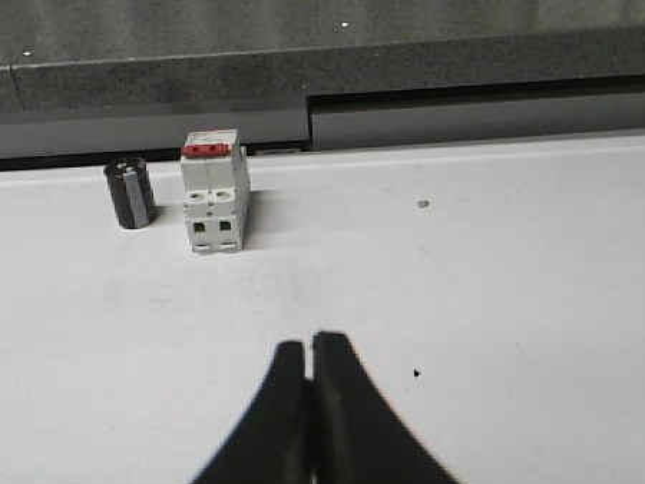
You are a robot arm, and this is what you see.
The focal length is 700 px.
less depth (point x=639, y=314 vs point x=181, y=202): Point x=639, y=314
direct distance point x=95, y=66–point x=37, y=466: 308 mm
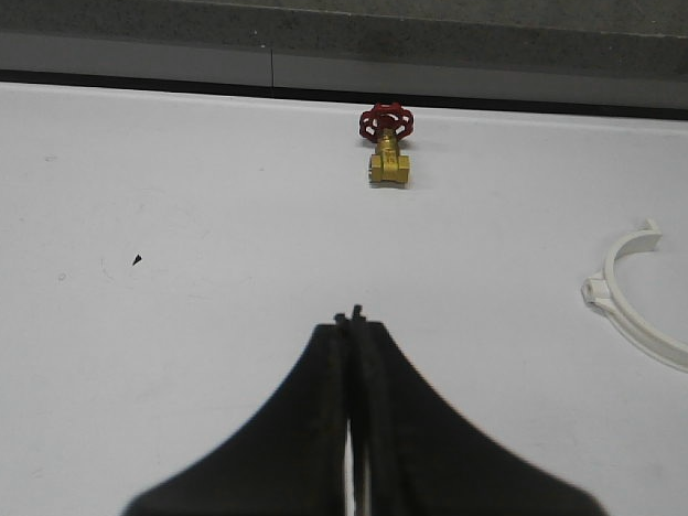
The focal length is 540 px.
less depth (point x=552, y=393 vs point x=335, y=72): Point x=552, y=393
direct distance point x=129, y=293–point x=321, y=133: 245 mm
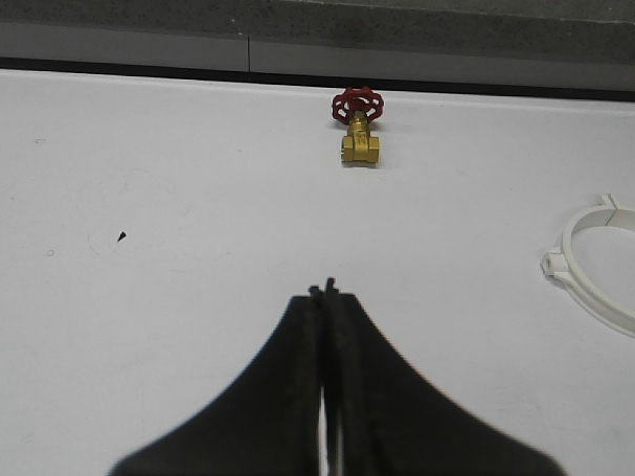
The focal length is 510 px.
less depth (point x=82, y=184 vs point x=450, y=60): Point x=82, y=184
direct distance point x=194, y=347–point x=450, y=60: 406 mm
